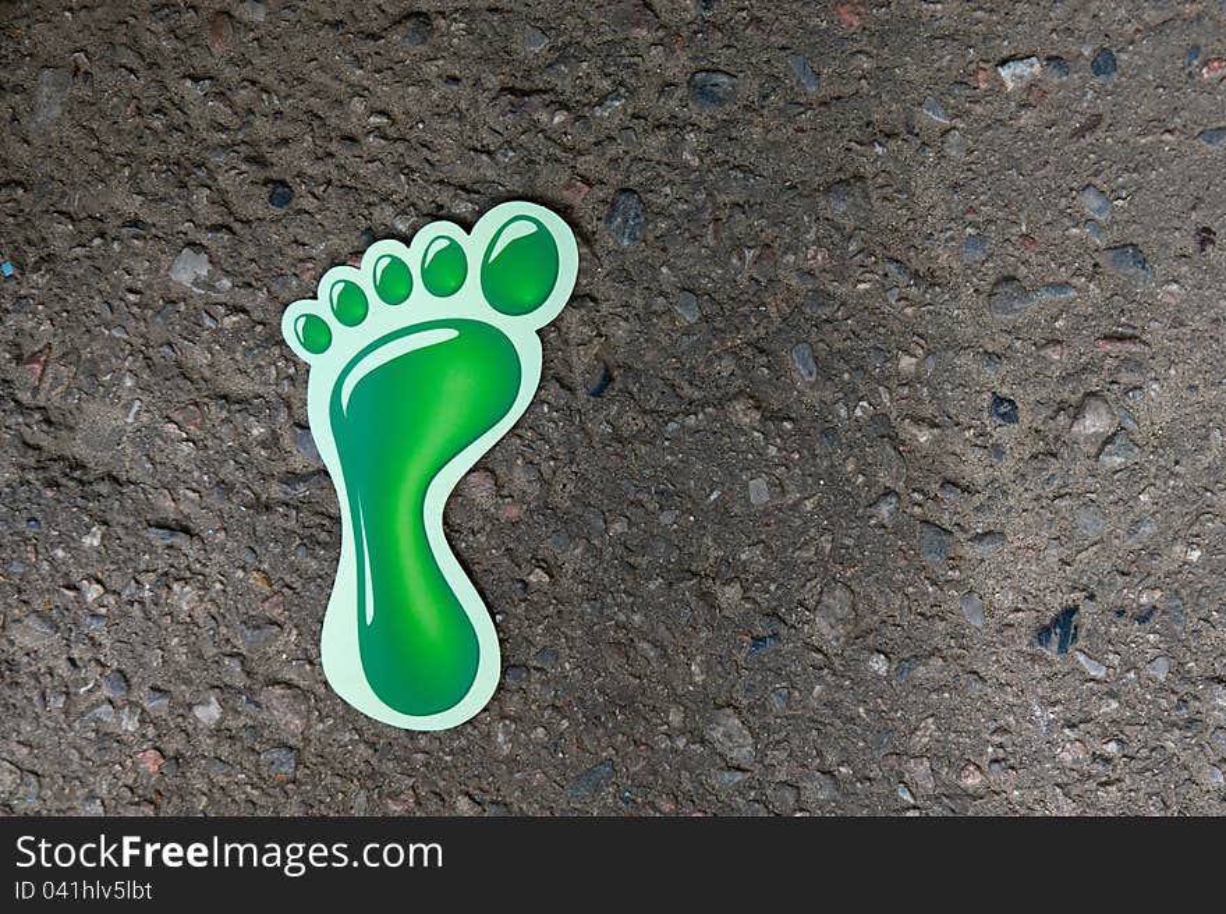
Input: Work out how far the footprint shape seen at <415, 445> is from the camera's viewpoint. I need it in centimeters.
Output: 66.3
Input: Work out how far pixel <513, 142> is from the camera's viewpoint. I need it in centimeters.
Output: 68.2
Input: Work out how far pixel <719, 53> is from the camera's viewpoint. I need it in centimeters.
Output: 68.5
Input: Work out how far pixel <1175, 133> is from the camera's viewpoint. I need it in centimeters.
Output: 67.7
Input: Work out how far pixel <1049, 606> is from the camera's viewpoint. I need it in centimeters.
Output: 66.3
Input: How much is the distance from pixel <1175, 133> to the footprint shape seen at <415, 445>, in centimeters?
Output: 30.9
